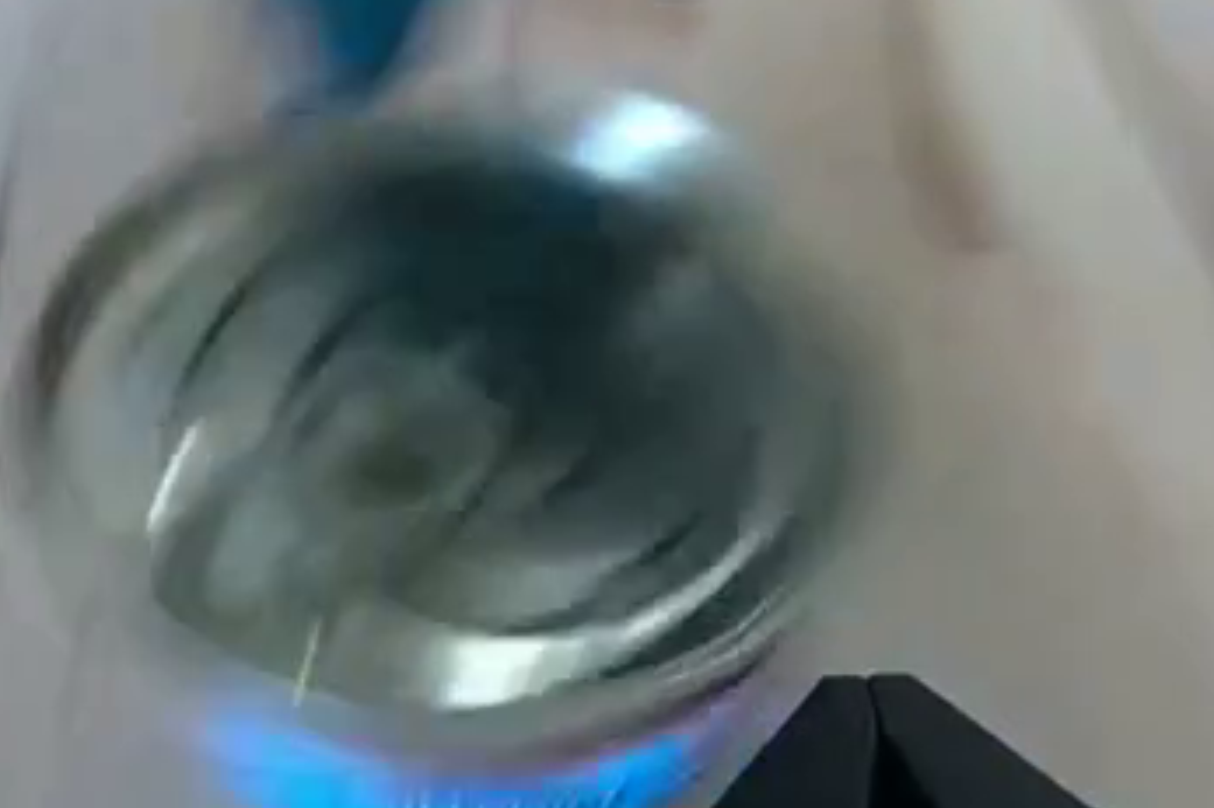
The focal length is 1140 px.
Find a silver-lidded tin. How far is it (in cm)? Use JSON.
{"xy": [435, 424], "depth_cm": 15.4}
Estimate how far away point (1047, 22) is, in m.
0.254
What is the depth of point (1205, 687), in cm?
16.2
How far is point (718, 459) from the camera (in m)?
0.164
